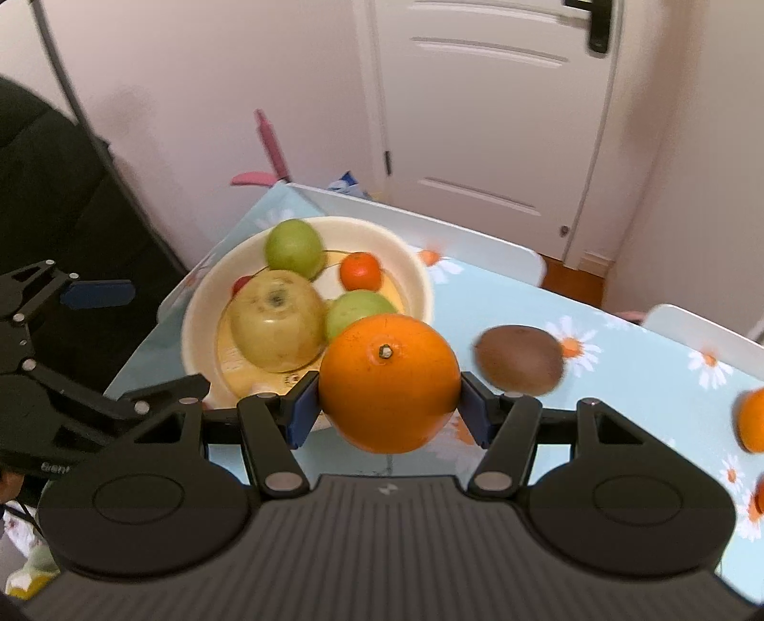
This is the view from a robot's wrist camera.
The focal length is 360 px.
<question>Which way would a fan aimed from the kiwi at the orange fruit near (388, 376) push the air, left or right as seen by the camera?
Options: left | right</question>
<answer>left</answer>
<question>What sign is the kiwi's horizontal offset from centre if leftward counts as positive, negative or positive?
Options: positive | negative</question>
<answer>negative</answer>
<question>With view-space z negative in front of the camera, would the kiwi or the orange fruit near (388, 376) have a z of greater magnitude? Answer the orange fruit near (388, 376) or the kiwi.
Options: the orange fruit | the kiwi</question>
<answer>the kiwi</answer>
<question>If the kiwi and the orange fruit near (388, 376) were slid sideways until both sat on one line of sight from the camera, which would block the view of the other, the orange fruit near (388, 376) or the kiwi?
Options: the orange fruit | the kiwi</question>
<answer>the orange fruit</answer>
